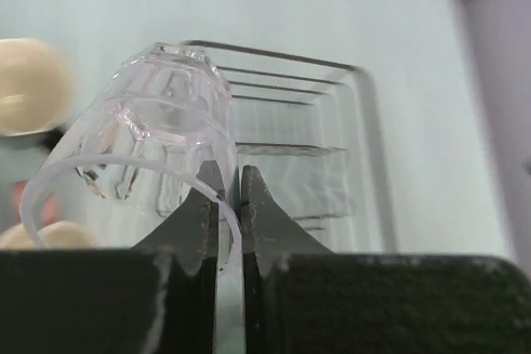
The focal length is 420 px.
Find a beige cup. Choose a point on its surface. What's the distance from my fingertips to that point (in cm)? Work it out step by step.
Where the fingertips would meet: at (232, 175), depth ≈ 14.9 cm
Beige cup: at (14, 84), depth ≈ 35.5 cm
Forward = object depth - fingertip depth = 35.5 - 14.9 = 20.6 cm
Right of the fingertips ≈ -18.7 cm
Down from the fingertips ≈ -5.1 cm
Distance = √(forward² + right² + down²) = √(20.6² + (-18.7)² + (-5.1)²) = 28.3 cm
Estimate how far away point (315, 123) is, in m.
0.604
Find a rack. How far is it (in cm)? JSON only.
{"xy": [319, 144], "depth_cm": 59.9}
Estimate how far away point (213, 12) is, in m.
0.576
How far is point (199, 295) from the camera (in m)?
0.048
